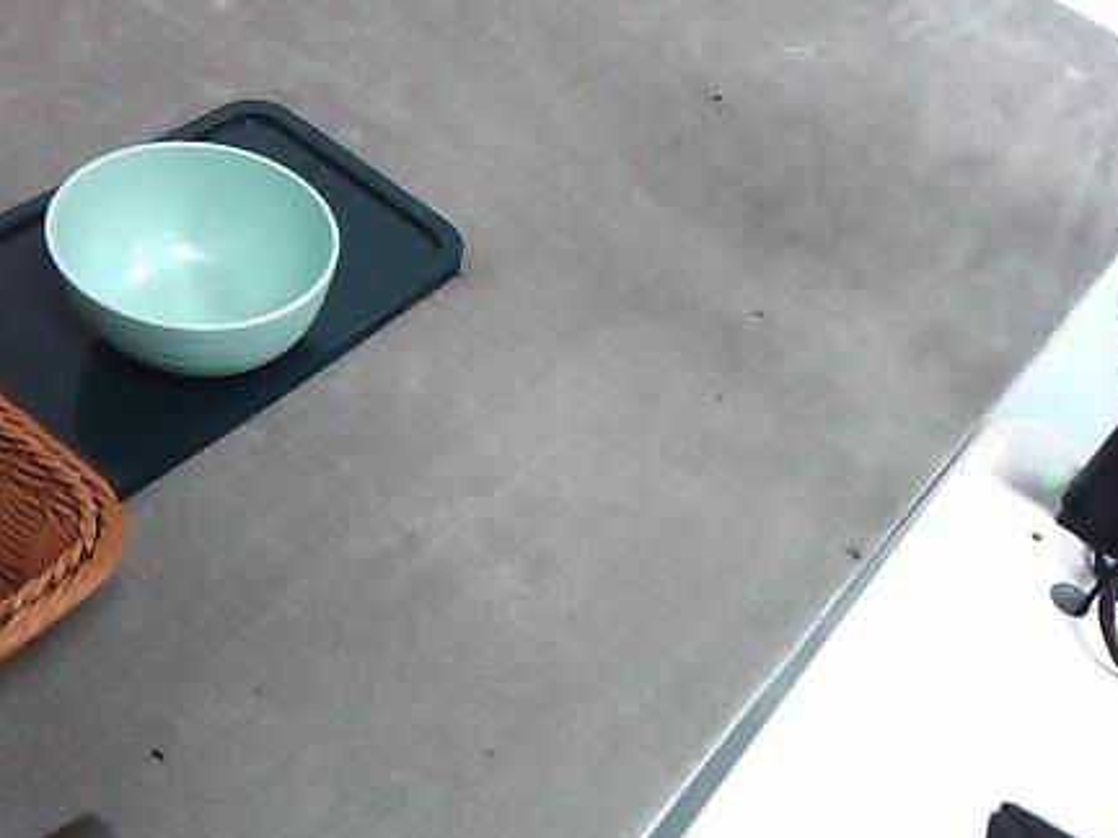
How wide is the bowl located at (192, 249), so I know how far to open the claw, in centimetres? Roughly 11.7 centimetres.
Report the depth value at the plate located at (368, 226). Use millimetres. About 615 millimetres.
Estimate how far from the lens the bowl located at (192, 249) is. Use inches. 22.0 inches.
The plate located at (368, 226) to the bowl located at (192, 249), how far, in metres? roughly 0.097 metres
